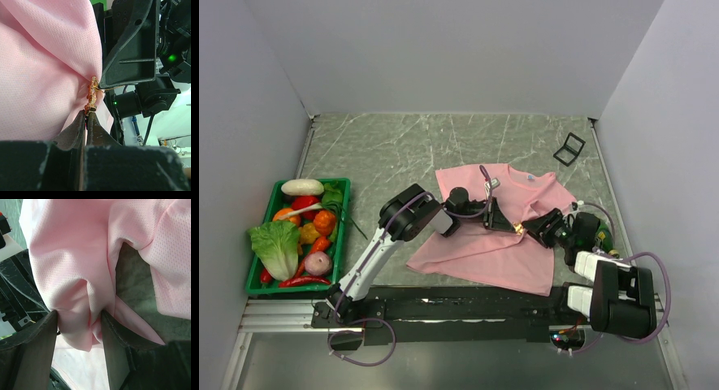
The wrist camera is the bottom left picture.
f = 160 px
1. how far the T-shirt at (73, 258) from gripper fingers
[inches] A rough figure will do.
2 inches
